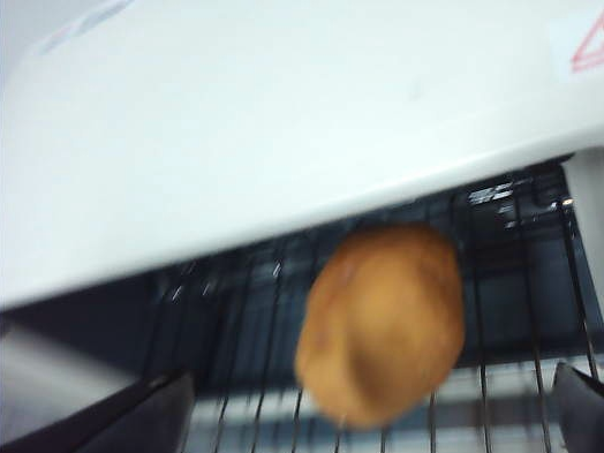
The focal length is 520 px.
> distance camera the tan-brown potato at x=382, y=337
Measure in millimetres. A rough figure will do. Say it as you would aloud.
one hundred eighty-six millimetres
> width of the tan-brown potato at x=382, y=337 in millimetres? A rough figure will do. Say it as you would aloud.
sixty-three millimetres
